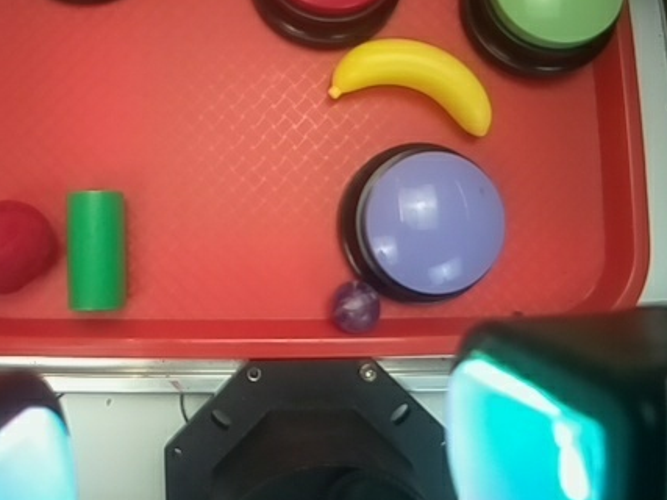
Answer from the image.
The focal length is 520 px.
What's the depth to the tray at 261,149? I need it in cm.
Around 28.4 centimetres
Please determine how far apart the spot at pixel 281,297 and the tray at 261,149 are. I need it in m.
Around 0.083 metres
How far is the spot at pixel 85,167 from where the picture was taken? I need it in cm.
Around 26.8 centimetres
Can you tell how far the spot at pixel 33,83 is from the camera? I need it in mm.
Around 263 millimetres
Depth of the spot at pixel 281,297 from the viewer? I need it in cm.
Around 28.6 centimetres
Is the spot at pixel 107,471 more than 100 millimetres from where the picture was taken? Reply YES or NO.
YES
